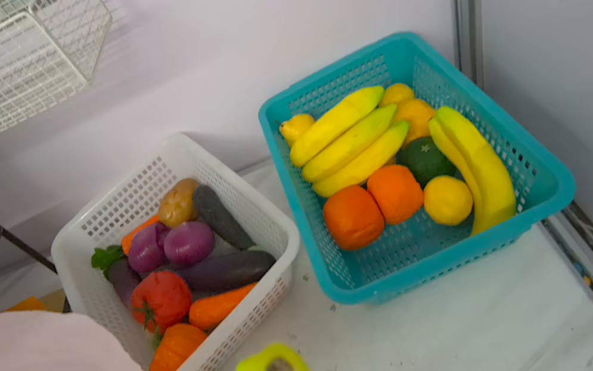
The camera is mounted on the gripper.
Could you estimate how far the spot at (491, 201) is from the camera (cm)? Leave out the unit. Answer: 44.8
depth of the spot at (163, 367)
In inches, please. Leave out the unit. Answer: 17.8
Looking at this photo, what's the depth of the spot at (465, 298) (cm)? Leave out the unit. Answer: 46.4
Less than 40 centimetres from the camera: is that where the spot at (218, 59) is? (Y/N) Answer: N
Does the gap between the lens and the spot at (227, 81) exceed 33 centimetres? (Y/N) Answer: Y
